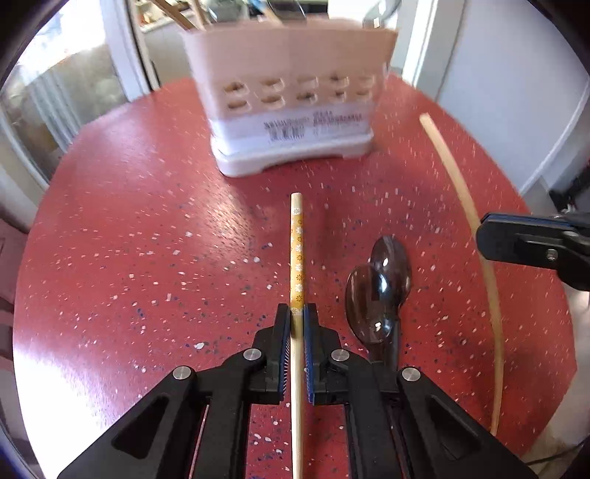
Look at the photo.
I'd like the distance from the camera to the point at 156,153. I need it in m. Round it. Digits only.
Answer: 0.23
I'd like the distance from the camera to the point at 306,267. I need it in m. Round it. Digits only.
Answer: 0.16
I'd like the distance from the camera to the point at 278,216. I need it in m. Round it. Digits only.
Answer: 0.18
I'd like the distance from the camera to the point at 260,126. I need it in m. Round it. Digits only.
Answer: 0.14
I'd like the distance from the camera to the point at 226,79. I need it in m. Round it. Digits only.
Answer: 0.10
